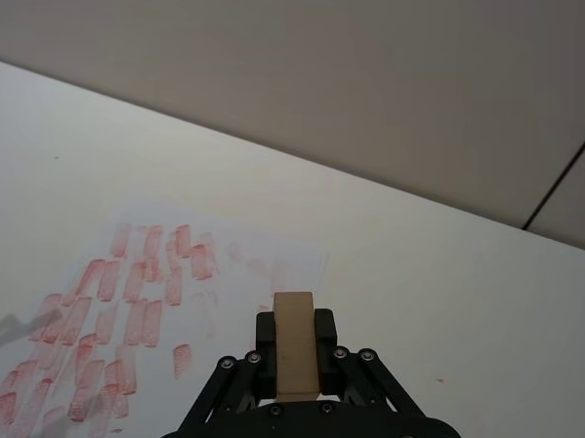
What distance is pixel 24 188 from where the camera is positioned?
1.210 feet

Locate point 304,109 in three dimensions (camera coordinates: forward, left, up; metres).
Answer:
(0.440, -0.013, 0.125)

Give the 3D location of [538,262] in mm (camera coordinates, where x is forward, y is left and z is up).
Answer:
(375, -239, -43)

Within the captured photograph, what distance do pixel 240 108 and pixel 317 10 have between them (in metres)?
0.150

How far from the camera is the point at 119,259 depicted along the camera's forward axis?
0.327 m

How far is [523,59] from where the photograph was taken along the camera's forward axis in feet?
1.089

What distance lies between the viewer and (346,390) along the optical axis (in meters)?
0.141

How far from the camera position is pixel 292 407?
0.112 meters

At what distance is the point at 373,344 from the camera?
30.2 cm

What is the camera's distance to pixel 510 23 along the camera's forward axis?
31.9 cm

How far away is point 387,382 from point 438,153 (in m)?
0.332

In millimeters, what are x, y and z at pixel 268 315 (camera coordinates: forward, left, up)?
(165, 11, -42)

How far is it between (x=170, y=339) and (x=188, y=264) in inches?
2.75

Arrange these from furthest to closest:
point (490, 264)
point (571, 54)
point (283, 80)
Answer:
point (283, 80), point (490, 264), point (571, 54)

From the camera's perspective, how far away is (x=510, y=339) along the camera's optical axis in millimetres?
317

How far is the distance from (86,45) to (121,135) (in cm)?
15.2

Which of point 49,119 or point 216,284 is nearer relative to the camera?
point 216,284

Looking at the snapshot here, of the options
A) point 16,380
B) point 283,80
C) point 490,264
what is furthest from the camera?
point 283,80

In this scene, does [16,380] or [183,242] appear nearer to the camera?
[16,380]

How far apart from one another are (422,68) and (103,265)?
34.0 cm

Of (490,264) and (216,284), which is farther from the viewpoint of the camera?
(490,264)

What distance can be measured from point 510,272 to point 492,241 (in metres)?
0.038

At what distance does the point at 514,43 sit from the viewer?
1.071 feet
